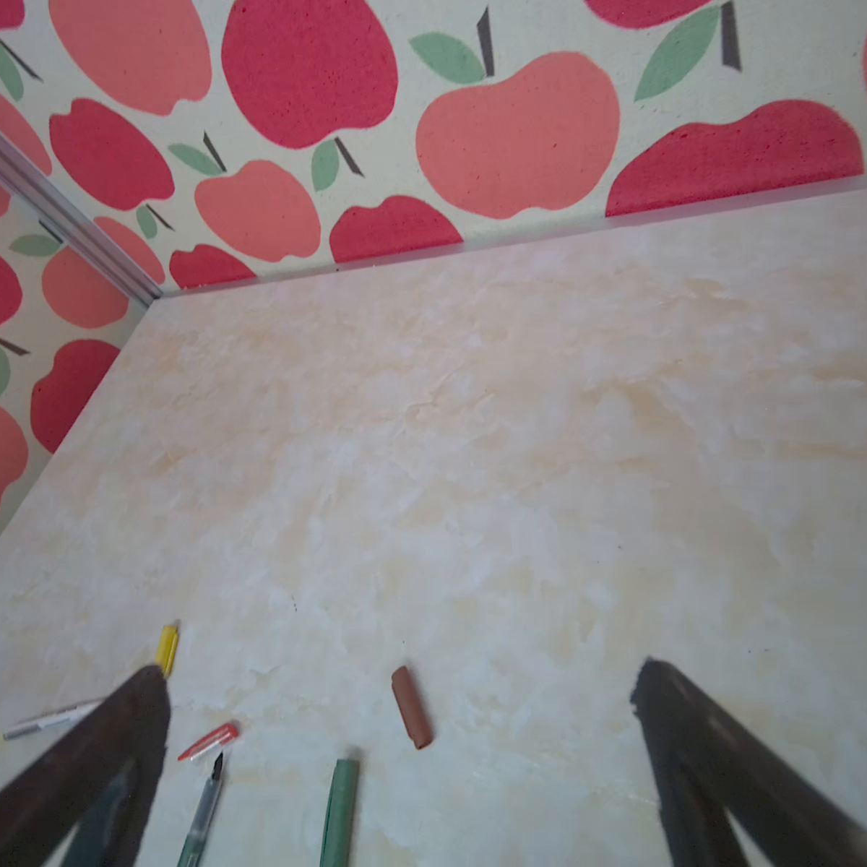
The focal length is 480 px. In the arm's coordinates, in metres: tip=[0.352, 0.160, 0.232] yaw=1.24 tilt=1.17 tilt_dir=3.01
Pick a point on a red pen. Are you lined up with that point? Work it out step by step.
Red pen: pixel (224, 732)
Spot straight below the gripper: (581, 779)
Offset right in the image: about -0.244 m
Offset up in the image: about 0.028 m
Image right, in the arm's axes = (cos(yaw), sin(yaw)) = (cos(1.24), sin(1.24)) = (0.325, 0.946)
Image up, in the arm's axes = (-sin(yaw), cos(yaw)) = (-0.946, 0.325)
Move = offset right * image right + offset up * image up = -0.244 * (0.325, 0.946) + 0.028 * (-0.946, 0.325) = (-0.106, -0.222) m
New position = tip + move = (0.352, 0.160) + (-0.106, -0.222) = (0.246, -0.062) m
Distance to move = sqrt((-0.106)^2 + (-0.222)^2) = 0.246 m
Lined up (within 0.02 m)? 0.246 >= 0.02, so no
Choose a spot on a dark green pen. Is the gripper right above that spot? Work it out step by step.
Dark green pen: pixel (195, 835)
Spot straight below the gripper: (581, 779)
Offset right in the image: about -0.254 m
Offset up in the image: about -0.026 m
Image right, in the arm's axes = (cos(yaw), sin(yaw)) = (cos(1.24), sin(1.24)) = (0.325, 0.946)
Image up, in the arm's axes = (-sin(yaw), cos(yaw)) = (-0.946, 0.325)
Move = offset right * image right + offset up * image up = -0.254 * (0.325, 0.946) + (-0.026) * (-0.946, 0.325) = (-0.058, -0.249) m
New position = tip + move = (0.352, 0.160) + (-0.058, -0.249) = (0.294, -0.089) m
Distance to move = sqrt((-0.058)^2 + (-0.249)^2) = 0.256 m
Lined up (within 0.02 m)? 0.256 >= 0.02, so no
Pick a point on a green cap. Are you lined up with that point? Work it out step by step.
Green cap: pixel (344, 774)
Spot straight below the gripper: (581, 779)
Offset right in the image: about -0.138 m
Offset up in the image: about 0.003 m
Image right, in the arm's axes = (cos(yaw), sin(yaw)) = (cos(1.24), sin(1.24)) = (0.325, 0.946)
Image up, in the arm's axes = (-sin(yaw), cos(yaw)) = (-0.946, 0.325)
Move = offset right * image right + offset up * image up = -0.138 * (0.325, 0.946) + 0.003 * (-0.946, 0.325) = (-0.048, -0.130) m
New position = tip + move = (0.352, 0.160) + (-0.048, -0.130) = (0.304, 0.030) m
Distance to move = sqrt((-0.048)^2 + (-0.130)^2) = 0.139 m
Lined up (within 0.02 m)? 0.139 >= 0.02, so no
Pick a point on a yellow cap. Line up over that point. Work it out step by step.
Yellow cap: pixel (171, 630)
Spot straight below the gripper: (581, 779)
Offset right in the image: about -0.323 m
Offset up in the image: about 0.103 m
Image right, in the arm's axes = (cos(yaw), sin(yaw)) = (cos(1.24), sin(1.24)) = (0.325, 0.946)
Image up, in the arm's axes = (-sin(yaw), cos(yaw)) = (-0.946, 0.325)
Move = offset right * image right + offset up * image up = -0.323 * (0.325, 0.946) + 0.103 * (-0.946, 0.325) = (-0.202, -0.272) m
New position = tip + move = (0.352, 0.160) + (-0.202, -0.272) = (0.150, -0.112) m
Distance to move = sqrt((-0.202)^2 + (-0.272)^2) = 0.339 m
Lined up before the move (within 0.02 m)? 0.339 >= 0.02, so no
